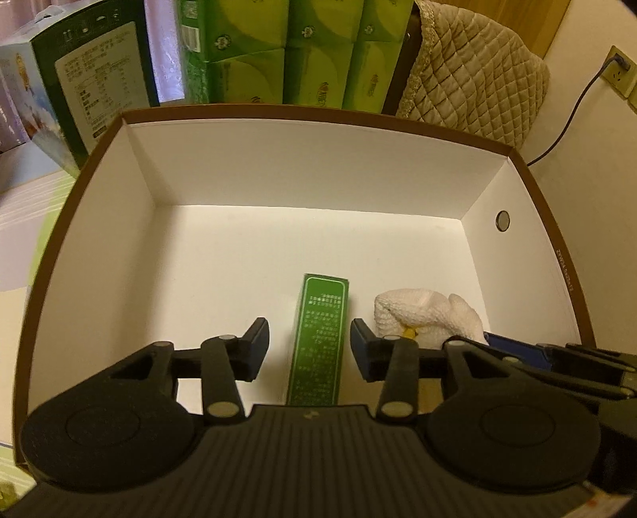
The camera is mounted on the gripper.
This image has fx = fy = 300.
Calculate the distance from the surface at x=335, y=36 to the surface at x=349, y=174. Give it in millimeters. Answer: 148
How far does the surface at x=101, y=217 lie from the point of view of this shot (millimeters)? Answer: 172
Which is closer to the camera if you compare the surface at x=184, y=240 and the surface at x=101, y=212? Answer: surface at x=101, y=212
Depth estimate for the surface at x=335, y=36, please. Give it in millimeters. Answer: 238
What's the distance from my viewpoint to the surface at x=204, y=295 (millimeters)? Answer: 238
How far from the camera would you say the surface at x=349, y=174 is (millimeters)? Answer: 251
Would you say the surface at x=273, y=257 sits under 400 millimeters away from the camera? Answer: Yep.
